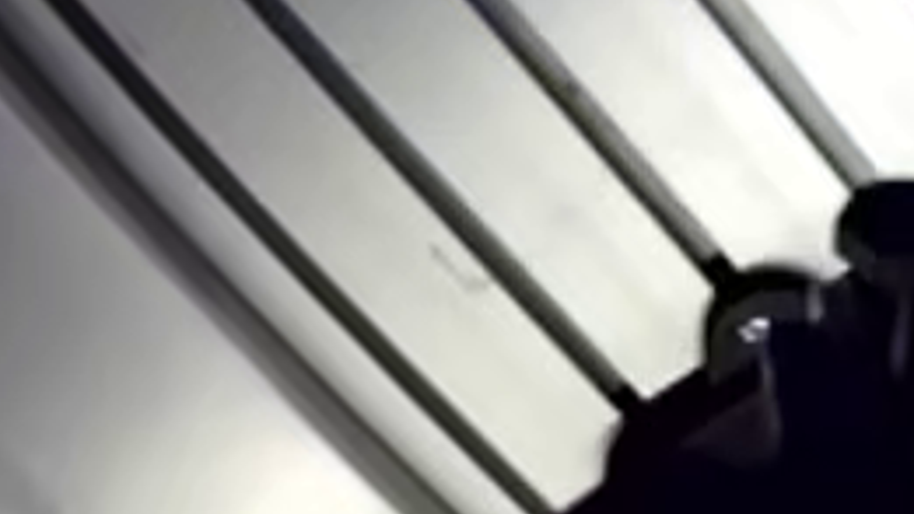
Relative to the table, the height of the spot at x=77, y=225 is 0.0 cm.
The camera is 35.4 cm above the table.
